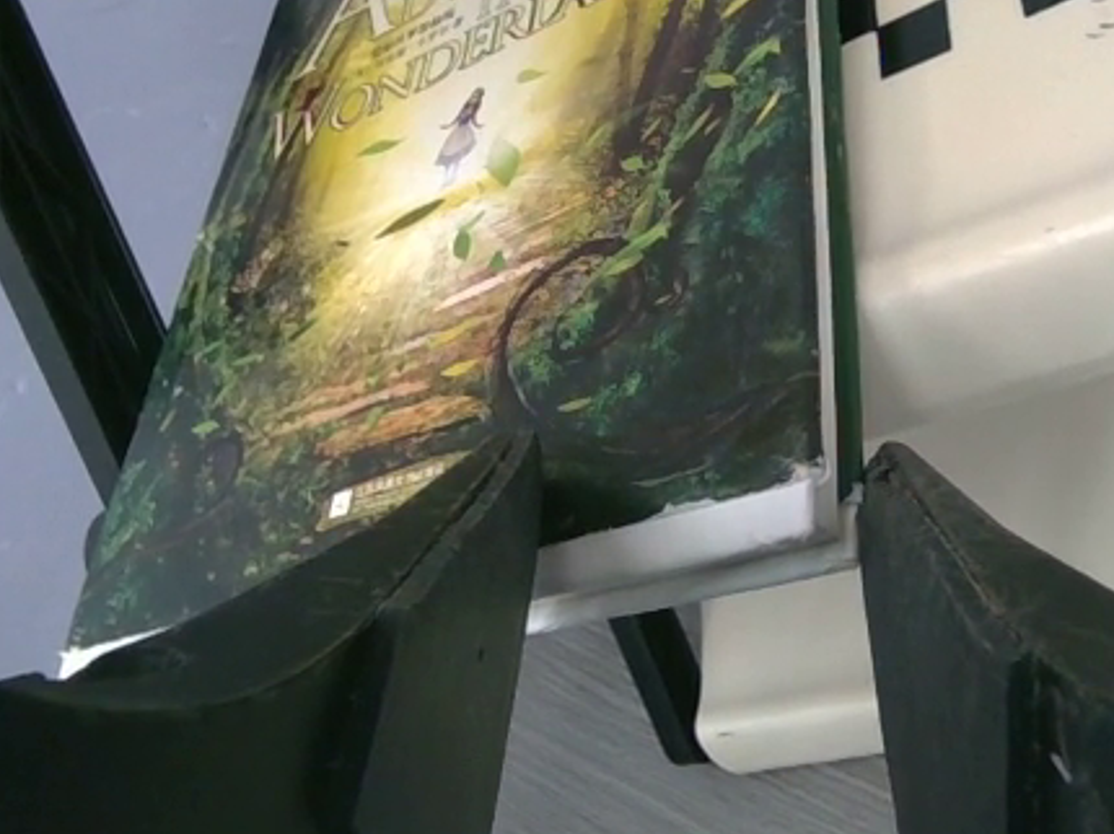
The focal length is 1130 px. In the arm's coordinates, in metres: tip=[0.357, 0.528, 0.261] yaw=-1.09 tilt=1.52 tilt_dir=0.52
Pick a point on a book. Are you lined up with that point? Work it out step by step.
Book: at (527, 247)
Spot straight below the gripper: (694, 463)
Gap right in the image: about -0.025 m
Gap up in the image: about 0.041 m
Image right, in the arm's axes = (cos(yaw), sin(yaw)) = (cos(-1.09), sin(-1.09)) = (0.462, -0.887)
Image up, in the arm's axes = (-sin(yaw), cos(yaw)) = (0.887, 0.462)
Move = gap right * image right + gap up * image up = -0.025 * (0.462, -0.887) + 0.041 * (0.887, 0.462) = (0.025, 0.041) m
Target = tip + move = (0.357, 0.528) + (0.025, 0.041) = (0.382, 0.569) m
Distance to move = sqrt(0.025^2 + 0.041^2) = 0.048 m
Lined up (within 0.02 m)? 0.048 >= 0.02, so no
